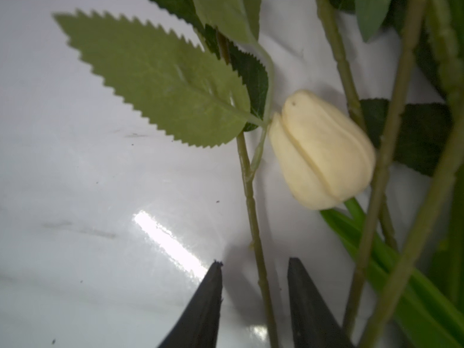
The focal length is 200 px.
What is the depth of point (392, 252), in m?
0.074
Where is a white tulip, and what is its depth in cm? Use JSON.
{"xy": [323, 150], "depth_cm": 6.6}
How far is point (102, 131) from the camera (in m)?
0.109
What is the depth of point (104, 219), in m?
0.107
